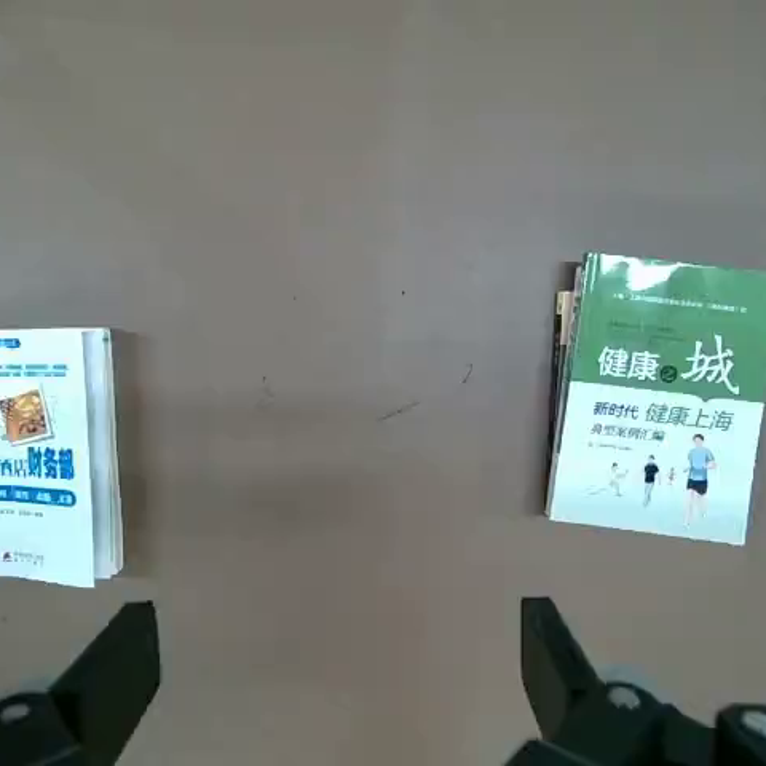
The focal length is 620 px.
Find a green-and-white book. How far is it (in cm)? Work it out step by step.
Pixel: (663, 401)
Edge pixels: (643, 531), (680, 262)
Apparent size = √((680 − 643)² + (531 − 262)²) = 272 px
Real size ≈ 24.0 cm
Depth = focal length × real size / apparent size = 620 × 24.0 / 272 = 54.7 cm
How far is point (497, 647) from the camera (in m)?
0.605
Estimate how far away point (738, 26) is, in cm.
54.9
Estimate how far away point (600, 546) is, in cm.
59.3
